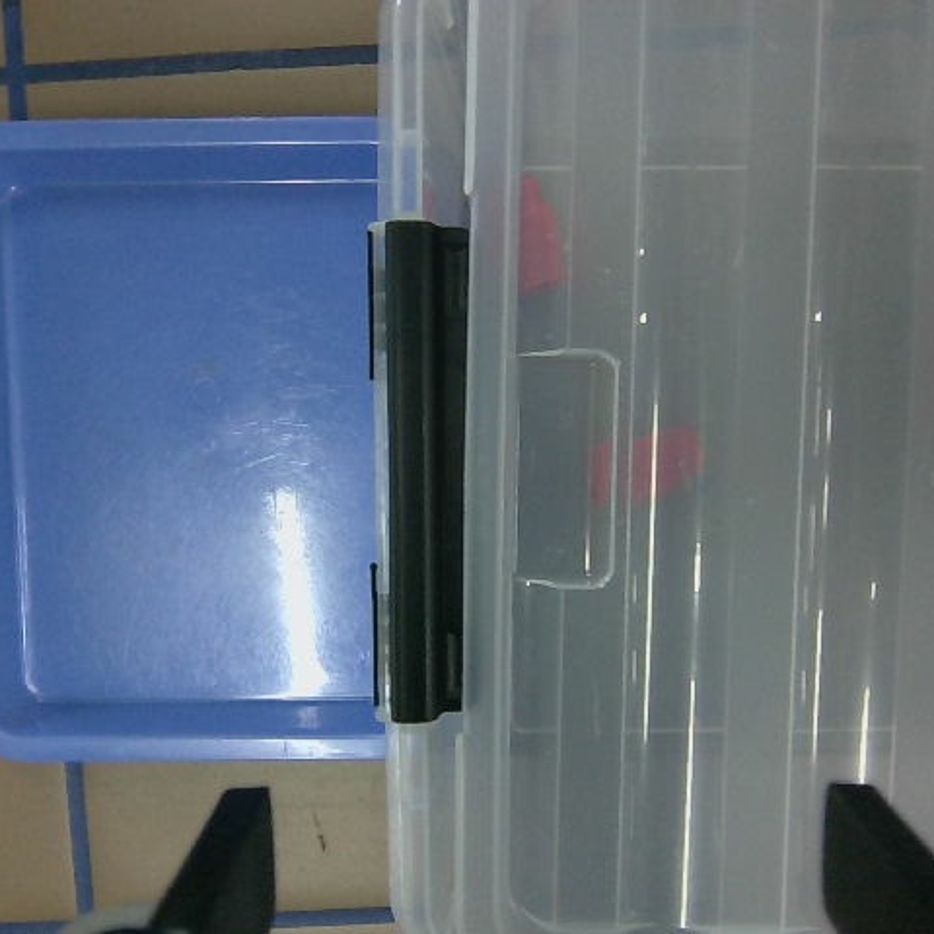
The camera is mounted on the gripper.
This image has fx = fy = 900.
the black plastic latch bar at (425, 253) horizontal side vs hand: left
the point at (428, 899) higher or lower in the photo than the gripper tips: lower
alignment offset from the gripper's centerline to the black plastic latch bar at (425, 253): 3.3 centimeters to the left, 11.6 centimeters up
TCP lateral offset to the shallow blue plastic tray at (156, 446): 19.1 centimeters to the left
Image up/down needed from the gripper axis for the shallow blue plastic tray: up
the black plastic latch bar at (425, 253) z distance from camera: 31.4 centimeters
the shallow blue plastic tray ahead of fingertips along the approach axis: 33.6 centimeters
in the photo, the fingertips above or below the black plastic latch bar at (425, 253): below
